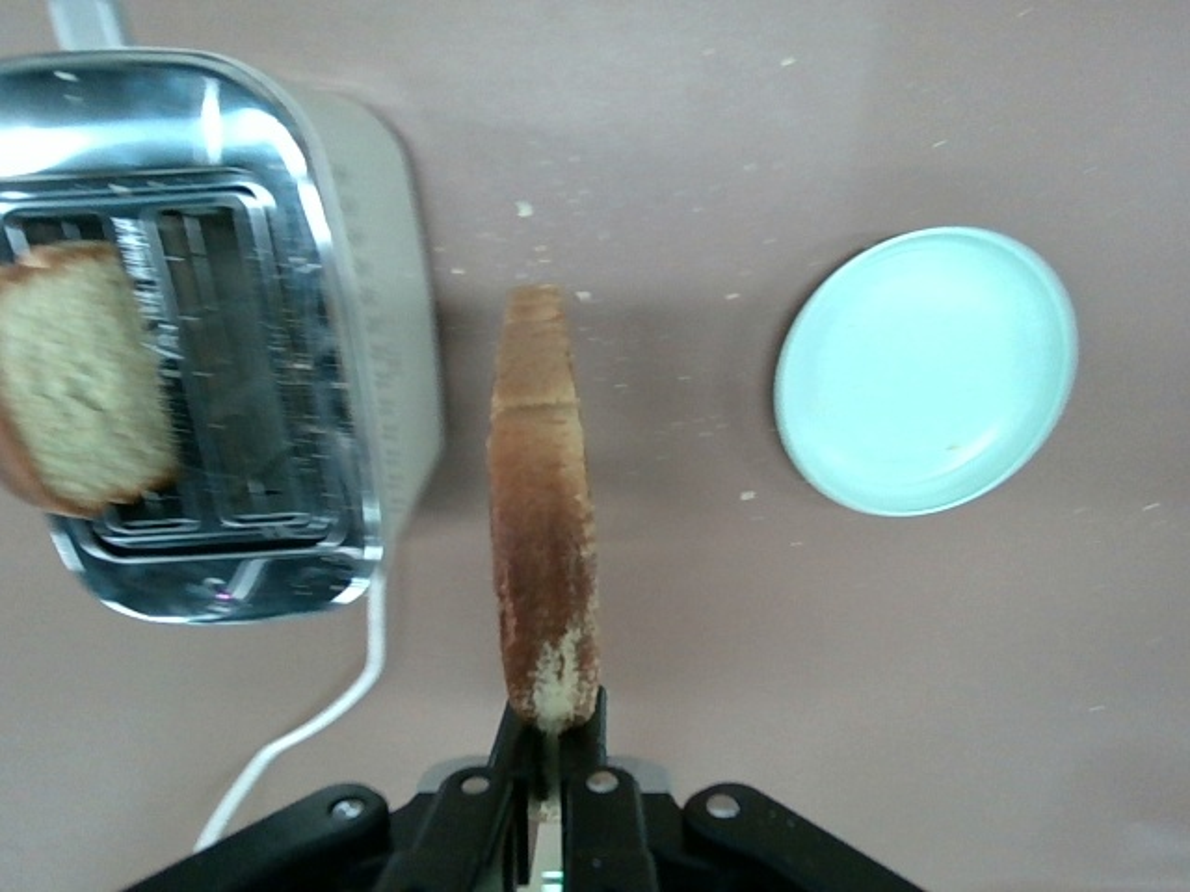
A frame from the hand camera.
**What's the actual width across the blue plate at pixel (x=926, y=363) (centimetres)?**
about 20.5 cm

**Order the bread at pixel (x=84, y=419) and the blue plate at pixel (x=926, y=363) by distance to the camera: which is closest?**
the bread

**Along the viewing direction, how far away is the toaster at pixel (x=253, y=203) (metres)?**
about 0.279 m

